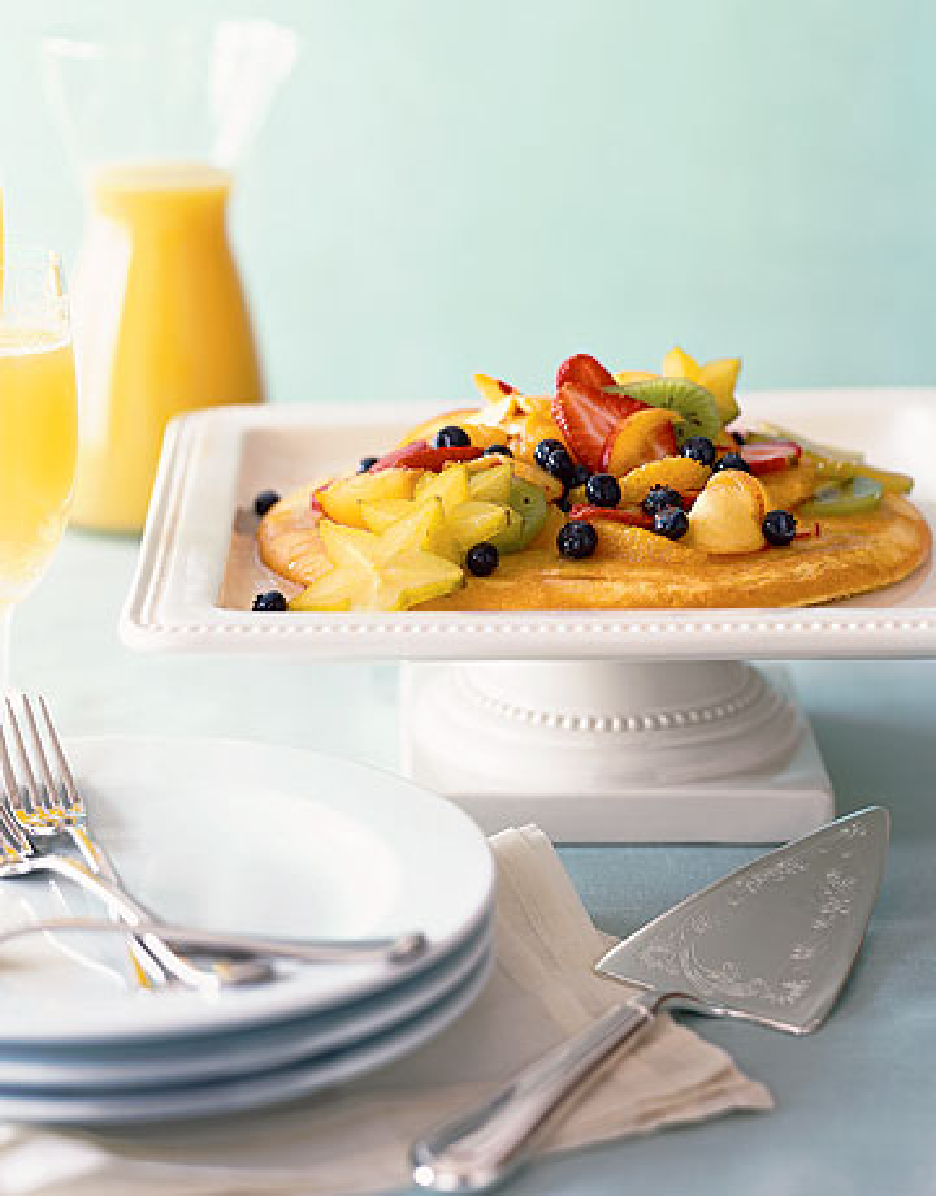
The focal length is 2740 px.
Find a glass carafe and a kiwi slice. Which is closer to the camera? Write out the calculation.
Glass carafe: pixel (159, 240), depth ≈ 125.0 cm
Kiwi slice: pixel (682, 404), depth ≈ 106.8 cm
Comparison: 106.8 < 125.0
Closer to the camera: kiwi slice
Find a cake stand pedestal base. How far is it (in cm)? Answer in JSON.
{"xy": [620, 750], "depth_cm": 92.8}
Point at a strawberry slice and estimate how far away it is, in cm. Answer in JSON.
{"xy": [425, 456], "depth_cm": 102.9}
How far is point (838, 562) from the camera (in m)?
0.982
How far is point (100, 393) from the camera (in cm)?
124.2
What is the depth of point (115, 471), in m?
1.226
